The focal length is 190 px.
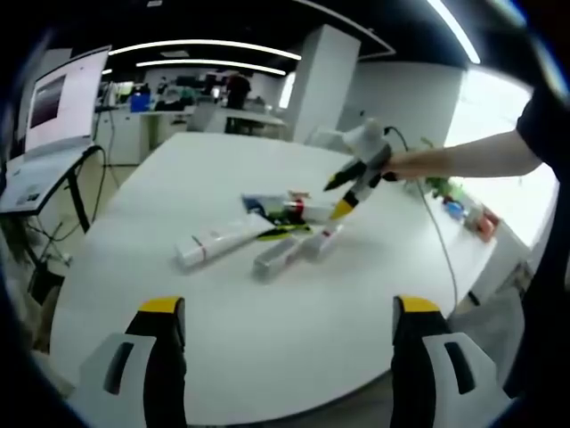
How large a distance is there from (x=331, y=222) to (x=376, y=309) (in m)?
0.236

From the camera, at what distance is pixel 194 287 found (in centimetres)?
22.2

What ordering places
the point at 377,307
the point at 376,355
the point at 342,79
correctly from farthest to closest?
the point at 342,79
the point at 377,307
the point at 376,355

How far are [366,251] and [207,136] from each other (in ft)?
3.042

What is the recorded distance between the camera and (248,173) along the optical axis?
0.579 meters

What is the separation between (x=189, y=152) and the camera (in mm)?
639

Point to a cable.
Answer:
(443, 246)

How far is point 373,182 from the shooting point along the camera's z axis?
333 mm

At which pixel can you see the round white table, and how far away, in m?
(223,366), 0.146 m

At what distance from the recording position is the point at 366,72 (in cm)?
280.3

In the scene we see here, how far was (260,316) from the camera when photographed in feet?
0.706

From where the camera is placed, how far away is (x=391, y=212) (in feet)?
1.992

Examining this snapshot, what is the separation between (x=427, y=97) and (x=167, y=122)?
12.600 feet

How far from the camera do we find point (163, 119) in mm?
2058

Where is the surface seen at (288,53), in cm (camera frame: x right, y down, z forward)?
(-3.7, -415.9, 363.3)

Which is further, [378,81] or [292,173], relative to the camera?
[378,81]

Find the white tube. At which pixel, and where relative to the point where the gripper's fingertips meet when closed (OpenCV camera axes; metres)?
[218, 241], offset (-0.106, -0.008, 0.150)

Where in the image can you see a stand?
(75,196)

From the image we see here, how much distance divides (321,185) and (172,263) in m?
0.524

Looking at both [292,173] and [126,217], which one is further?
[292,173]

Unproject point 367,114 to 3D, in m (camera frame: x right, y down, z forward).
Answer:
(1.432, -1.811, 2.944)
